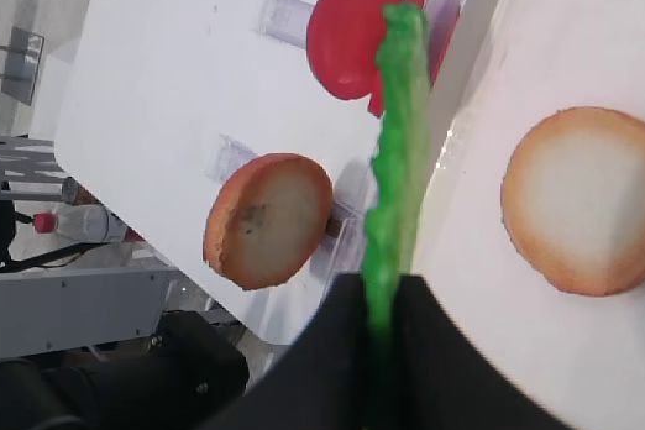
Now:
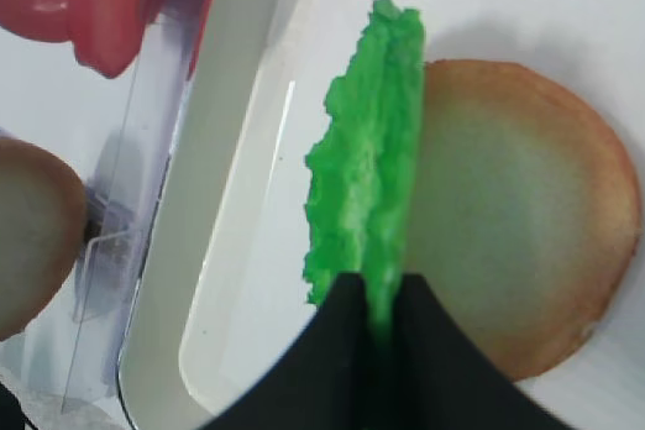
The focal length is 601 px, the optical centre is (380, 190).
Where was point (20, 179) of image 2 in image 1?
[306, 181]
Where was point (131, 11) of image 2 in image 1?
hidden
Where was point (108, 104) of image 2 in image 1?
[348, 145]
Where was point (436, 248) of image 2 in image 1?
[566, 215]
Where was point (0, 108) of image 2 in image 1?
[272, 150]
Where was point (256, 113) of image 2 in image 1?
[449, 147]
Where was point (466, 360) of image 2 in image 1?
on the gripper
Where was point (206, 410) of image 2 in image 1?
hidden
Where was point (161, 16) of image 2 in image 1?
hidden
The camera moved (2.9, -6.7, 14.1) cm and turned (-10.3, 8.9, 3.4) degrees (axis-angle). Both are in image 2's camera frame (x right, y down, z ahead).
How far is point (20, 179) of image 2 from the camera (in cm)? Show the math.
Same point in image 1: (306, 181)
Lens distortion: small
Corrected for the turn = (306, 181) rotated by (10.3, -8.9, -3.4) degrees = (202, 77)
Shift in x = 202 − 20 = 182 px
Pixels from centre = 202 − 380 = -178 px
Depth = (focal length × move right − pixels from centre × move ahead) ÷ shift = (601 × 2.9 − (-178) × 14.1) ÷ 182 = (1742.9 − (-2509.8)) ÷ 182 = 4252.7 ÷ 182 = 23.4 cm
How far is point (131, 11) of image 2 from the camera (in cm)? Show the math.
Same point in image 1: hidden, so can't triangulate
Depth by eye ≈ 19.8 cm
